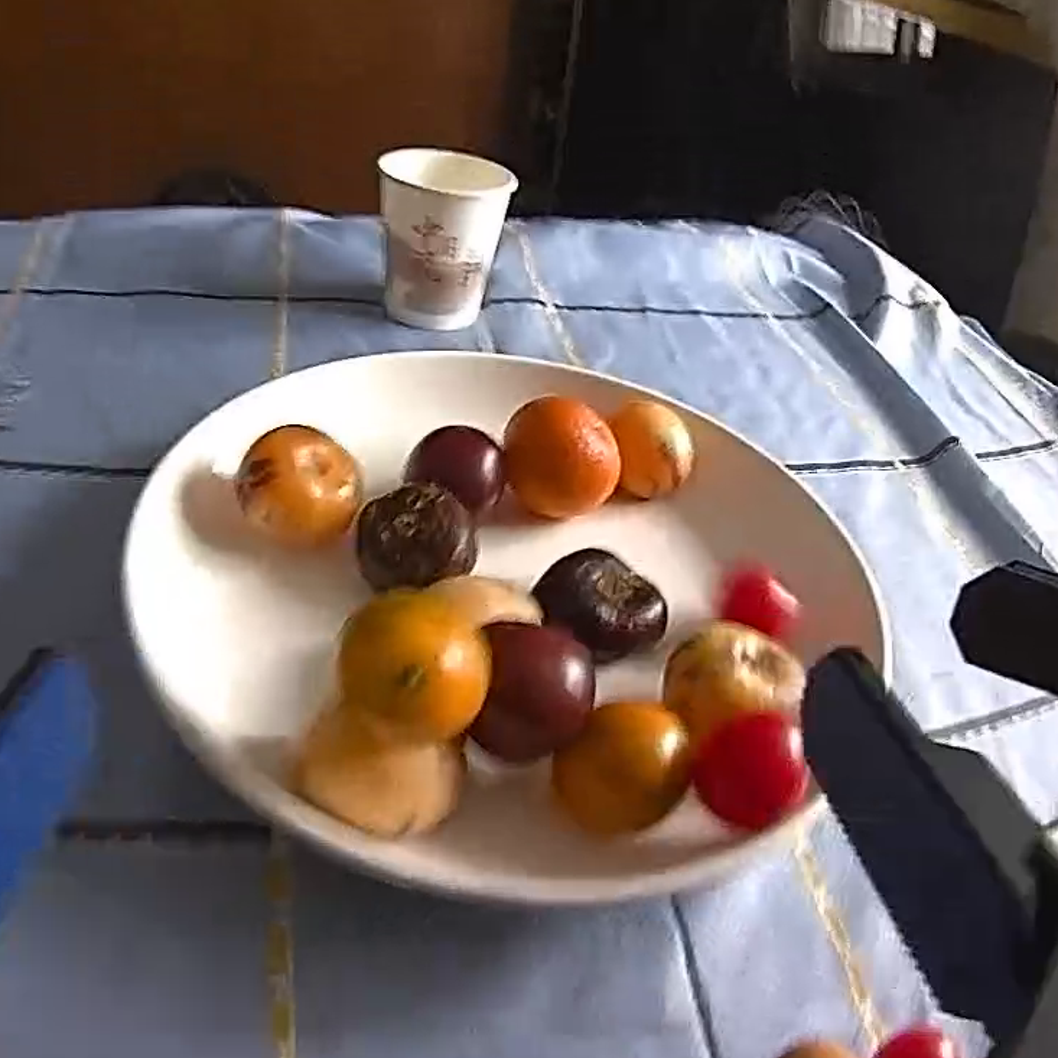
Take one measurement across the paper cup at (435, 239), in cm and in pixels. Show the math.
Real size ≈ 6.1 cm
Edge pixels: (383, 239), (500, 239)
Apparent size = 500 - 383 = 117 px
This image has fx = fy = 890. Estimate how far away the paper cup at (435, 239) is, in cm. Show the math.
Depth = focal length * real size / apparent size = 890 * 6.1 / 117 = 46.4 cm
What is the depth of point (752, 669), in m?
0.238
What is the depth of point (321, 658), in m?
0.273
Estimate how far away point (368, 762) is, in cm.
20.5
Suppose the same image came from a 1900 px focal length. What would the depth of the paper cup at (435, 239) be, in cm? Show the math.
Depth = focal length * real size / apparent size = 1900 * 6.1 / 117 = 99.1 cm
